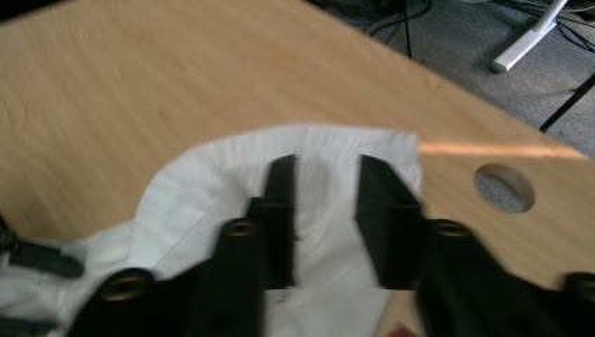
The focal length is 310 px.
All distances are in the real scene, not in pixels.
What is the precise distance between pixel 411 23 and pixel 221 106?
4.822ft

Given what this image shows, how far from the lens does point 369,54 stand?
359 millimetres

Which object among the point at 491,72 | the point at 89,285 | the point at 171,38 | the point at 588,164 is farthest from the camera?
the point at 491,72

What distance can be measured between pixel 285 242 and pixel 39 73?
395 millimetres

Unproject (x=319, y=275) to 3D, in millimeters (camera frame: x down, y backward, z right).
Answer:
(76, -214, 16)

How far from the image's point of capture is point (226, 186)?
247 millimetres

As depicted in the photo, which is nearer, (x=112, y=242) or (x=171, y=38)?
(x=112, y=242)

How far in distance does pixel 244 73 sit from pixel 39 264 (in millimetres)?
243

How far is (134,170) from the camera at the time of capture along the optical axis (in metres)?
0.263

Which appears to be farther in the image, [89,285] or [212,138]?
[212,138]

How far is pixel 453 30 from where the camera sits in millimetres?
1446

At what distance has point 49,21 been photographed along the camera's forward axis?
1.268 feet

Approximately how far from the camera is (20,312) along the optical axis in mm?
193

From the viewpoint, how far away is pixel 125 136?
0.284m

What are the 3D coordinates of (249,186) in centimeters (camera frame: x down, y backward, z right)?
(1.4, -24.7, -3.9)

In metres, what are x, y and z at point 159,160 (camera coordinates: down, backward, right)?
(-0.007, -0.268, -0.121)

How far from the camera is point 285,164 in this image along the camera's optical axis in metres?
0.106

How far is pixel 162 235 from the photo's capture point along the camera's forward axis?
0.227m

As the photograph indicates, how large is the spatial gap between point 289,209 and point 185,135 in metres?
0.234

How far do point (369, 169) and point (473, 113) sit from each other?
0.271m

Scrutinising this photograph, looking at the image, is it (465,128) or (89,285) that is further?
(465,128)

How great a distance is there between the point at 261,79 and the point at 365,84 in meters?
0.112

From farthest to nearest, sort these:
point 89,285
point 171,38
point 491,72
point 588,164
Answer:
point 491,72
point 171,38
point 588,164
point 89,285
